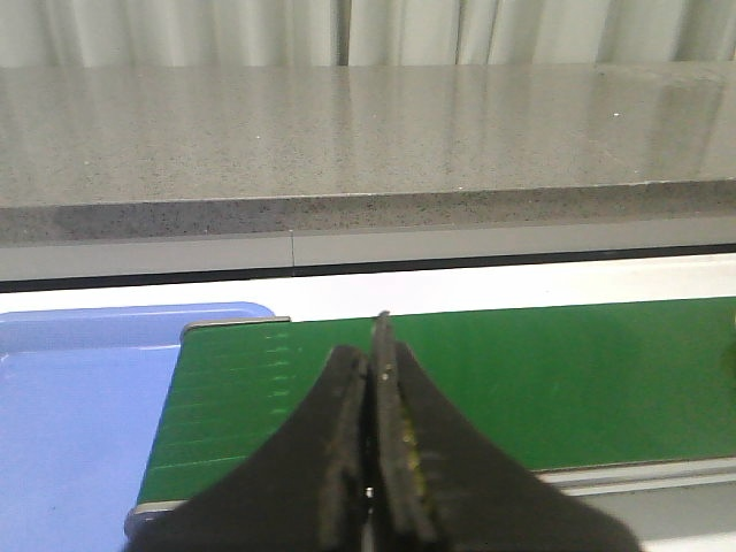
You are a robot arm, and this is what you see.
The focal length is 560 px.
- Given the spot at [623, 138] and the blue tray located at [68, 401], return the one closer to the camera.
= blue tray located at [68, 401]
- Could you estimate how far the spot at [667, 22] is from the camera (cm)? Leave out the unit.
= 116.1
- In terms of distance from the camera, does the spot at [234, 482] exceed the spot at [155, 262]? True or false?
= False
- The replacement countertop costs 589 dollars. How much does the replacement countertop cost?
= 589 dollars
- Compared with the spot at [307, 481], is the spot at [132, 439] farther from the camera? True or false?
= True
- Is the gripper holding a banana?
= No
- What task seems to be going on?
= Unclear, perhaps reaching into a drawer
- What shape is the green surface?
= The green surface is roughly rectangular.
